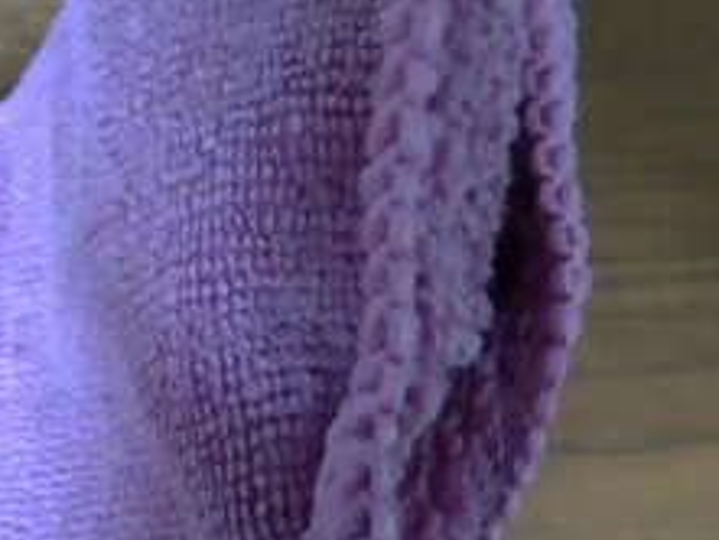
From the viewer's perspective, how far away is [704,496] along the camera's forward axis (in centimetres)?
22.7

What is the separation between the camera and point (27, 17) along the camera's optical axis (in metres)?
0.23

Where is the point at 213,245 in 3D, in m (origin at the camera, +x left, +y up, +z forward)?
(0.014, 0.002, 0.100)

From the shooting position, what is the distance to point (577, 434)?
0.741 feet

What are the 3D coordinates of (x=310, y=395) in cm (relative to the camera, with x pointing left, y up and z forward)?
(0.4, -1.1, 9.5)

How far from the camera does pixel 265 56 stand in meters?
0.10

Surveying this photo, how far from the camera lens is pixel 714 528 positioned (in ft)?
0.74

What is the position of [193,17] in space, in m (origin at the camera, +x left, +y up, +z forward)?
(0.017, 0.025, 0.107)

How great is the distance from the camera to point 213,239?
3.95 inches

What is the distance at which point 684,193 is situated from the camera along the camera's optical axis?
0.24 meters

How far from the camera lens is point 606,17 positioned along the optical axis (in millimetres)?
247

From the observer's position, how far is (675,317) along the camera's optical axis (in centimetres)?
23.4
